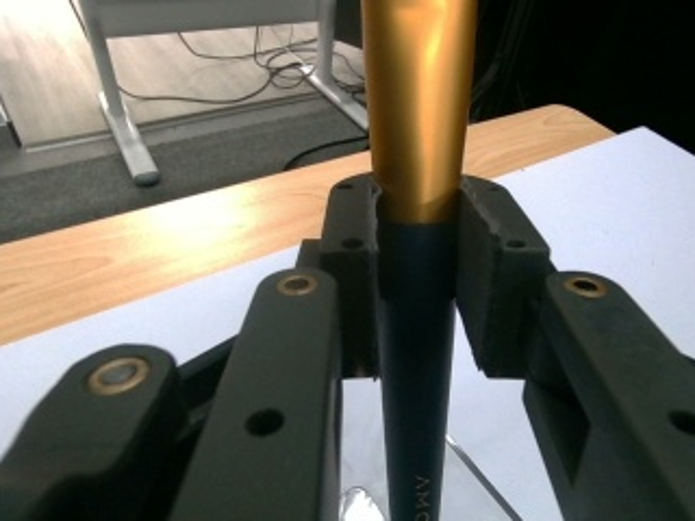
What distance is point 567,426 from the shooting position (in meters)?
0.073

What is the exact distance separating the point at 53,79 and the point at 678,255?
78.32 inches

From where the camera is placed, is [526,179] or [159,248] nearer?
[159,248]

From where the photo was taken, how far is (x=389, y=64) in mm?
90

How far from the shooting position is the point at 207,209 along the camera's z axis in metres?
0.352

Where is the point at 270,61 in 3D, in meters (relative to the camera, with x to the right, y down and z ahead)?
(-0.319, -0.836, 2.014)

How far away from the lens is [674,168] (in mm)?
411

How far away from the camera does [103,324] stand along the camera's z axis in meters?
0.252

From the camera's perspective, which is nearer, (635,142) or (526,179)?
(526,179)

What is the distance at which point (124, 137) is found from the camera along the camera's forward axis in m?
1.450

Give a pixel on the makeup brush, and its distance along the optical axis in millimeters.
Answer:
[418,142], 96 millimeters

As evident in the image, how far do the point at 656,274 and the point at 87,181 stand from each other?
141.2 cm

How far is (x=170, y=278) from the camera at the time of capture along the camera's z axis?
11.87 inches

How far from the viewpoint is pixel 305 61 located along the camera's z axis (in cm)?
203.8

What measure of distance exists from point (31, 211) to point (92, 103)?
1.869ft

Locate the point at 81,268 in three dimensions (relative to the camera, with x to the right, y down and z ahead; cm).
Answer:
(-16.2, 0.5, 30.2)

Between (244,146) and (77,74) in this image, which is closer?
(244,146)

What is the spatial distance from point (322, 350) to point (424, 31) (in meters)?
0.061
